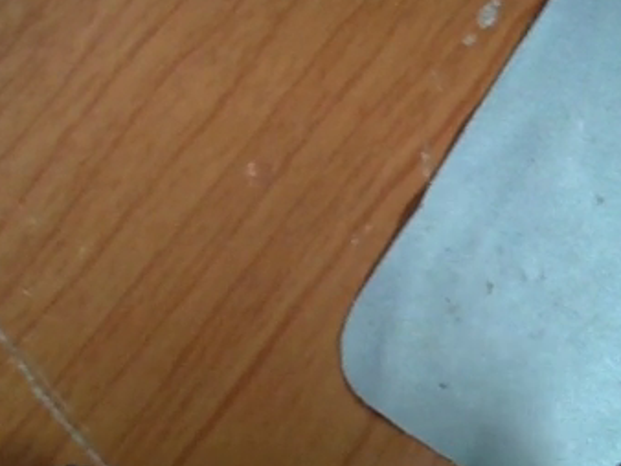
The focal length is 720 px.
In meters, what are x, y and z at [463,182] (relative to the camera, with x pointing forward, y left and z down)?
(0.112, -0.024, -0.008)

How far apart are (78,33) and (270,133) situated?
1.26 inches

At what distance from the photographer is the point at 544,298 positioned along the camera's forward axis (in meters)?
0.111

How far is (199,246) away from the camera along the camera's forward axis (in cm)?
10.6

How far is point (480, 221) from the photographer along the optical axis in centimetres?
11.2

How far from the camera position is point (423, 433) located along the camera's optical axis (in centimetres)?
10.6

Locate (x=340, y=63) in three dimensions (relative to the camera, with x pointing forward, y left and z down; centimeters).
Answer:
(11.3, -0.5, -2.7)

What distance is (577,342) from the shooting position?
111 millimetres

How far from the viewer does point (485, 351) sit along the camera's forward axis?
109mm

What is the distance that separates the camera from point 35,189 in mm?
104

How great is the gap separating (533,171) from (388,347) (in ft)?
0.121

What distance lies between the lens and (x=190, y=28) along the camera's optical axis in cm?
11.1

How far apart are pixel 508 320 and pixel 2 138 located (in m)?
0.080

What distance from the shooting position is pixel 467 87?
0.115 meters

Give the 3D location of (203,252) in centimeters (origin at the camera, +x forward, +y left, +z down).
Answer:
(10.6, 1.6, 0.3)

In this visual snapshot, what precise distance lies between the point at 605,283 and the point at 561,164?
0.020 meters

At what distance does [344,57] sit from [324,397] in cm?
5.2

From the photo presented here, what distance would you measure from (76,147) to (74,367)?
0.032m
